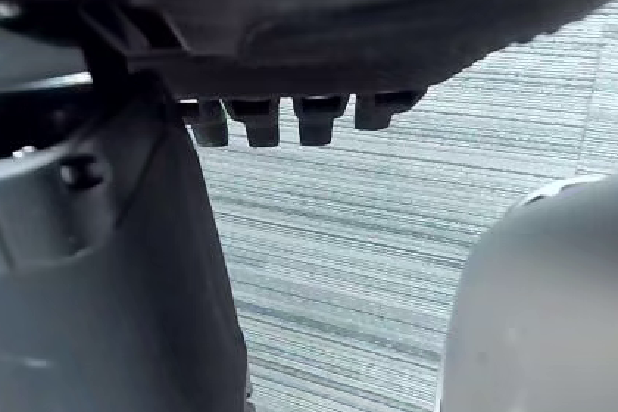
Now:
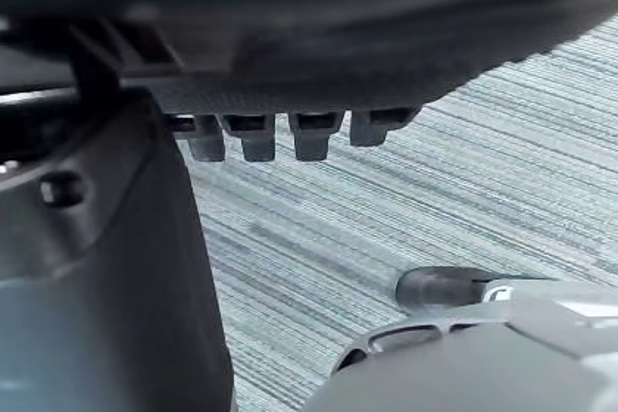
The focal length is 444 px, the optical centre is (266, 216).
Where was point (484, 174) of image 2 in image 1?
[429, 205]
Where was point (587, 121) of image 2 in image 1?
[514, 134]
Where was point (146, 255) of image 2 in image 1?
on the gripper
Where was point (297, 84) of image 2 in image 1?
on the gripper
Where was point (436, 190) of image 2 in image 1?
[388, 230]
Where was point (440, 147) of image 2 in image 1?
[382, 188]
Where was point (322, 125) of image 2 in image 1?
on the gripper
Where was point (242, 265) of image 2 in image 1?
hidden
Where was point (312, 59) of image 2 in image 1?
on the gripper
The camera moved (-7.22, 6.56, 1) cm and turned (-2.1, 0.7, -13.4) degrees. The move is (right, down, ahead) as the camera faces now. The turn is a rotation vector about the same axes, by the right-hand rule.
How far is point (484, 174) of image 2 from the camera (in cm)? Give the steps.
In image 1: (429, 205)
Lens distortion: small
With the camera's turn undone = (429, 205) rotated by (2.1, -0.7, 13.4) degrees = (423, 226)
Shift in x = 423 - 484 = -61 px
Pixels from centre = 423 - 266 = 157 px
Depth = (focal length * move right - pixels from centre * move ahead) / shift = (444 * (-7.22) - 157 * 1) / (-61) = (-3205.68 - 157) / (-61) = -3362.68 / (-61) = 55.1 cm
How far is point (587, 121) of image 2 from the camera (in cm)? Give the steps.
In image 1: (514, 134)
Lens distortion: small
With the camera's turn undone = (514, 134) rotated by (2.1, -0.7, 13.4) degrees = (522, 177)
Shift in x = 522 - 587 = -65 px
Pixels from centre = 522 - 266 = 256 px
Depth = (focal length * move right - pixels from centre * move ahead) / shift = (444 * (-7.22) - 256 * 1) / (-65) = (-3205.68 - 256) / (-65) = -3461.68 / (-65) = 53.3 cm
